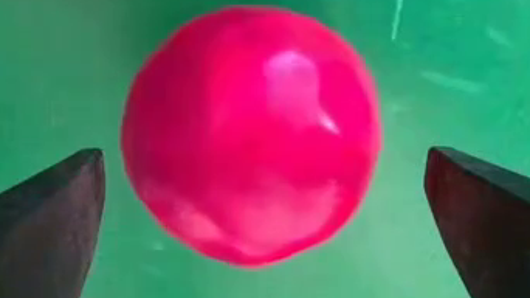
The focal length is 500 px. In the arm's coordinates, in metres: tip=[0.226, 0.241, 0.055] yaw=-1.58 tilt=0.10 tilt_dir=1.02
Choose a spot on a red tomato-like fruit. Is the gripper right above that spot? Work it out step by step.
Red tomato-like fruit: at (253, 129)
Where the gripper would land: (276, 148)
Gap right in the image ≈ -0.005 m
Gap up in the image ≈ 0.005 m
Image right, in the arm's axes = (cos(yaw), sin(yaw)) = (cos(-1.58), sin(-1.58)) = (-0.009, -1.000)
Image up, in the arm's axes = (-sin(yaw), cos(yaw)) = (1.000, -0.009)
Move = gap right × image right + gap up × image up = -0.005 × (-0.009, -1.000) + 0.005 × (1.000, -0.009) = (0.005, 0.005) m
Goal = tip + move = (0.226, 0.241) + (0.005, 0.005) = (0.231, 0.246) m
Distance to move = √(0.005² + 0.005²) = 0.007 m
Lined up (within 0.02 m)? 0.007 < 0.02, so yes
